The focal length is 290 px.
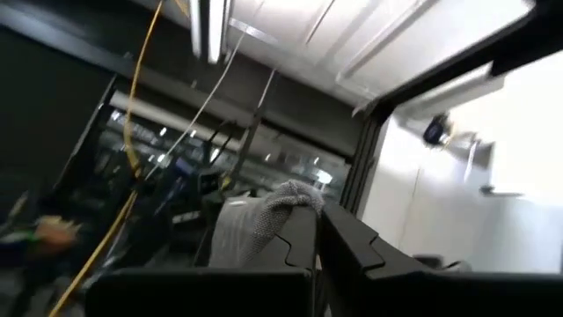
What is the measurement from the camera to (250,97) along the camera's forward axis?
11.959ft

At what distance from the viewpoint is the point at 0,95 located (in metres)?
2.72

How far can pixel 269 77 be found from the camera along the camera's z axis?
3734 mm

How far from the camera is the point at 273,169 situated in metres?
3.94

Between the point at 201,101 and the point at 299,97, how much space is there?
1.30 metres

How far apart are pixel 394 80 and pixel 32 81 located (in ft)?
12.15

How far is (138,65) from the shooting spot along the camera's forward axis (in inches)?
122.45

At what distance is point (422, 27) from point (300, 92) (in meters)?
1.86

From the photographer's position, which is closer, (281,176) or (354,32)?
(354,32)

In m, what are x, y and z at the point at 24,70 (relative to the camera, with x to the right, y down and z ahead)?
(-2.574, -0.906, 2.793)

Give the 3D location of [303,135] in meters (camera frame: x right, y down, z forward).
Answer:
(0.260, -0.360, 3.902)

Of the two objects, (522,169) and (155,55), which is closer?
(522,169)

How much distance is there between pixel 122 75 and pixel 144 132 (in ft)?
2.14

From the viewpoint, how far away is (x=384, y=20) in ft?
7.62

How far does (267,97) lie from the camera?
12.255 feet

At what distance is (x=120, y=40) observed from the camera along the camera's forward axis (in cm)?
310.4

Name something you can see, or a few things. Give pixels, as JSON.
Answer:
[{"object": "grey towel", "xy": [255, 219]}, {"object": "yellow cable", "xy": [131, 154]}]

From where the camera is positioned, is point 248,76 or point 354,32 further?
point 248,76
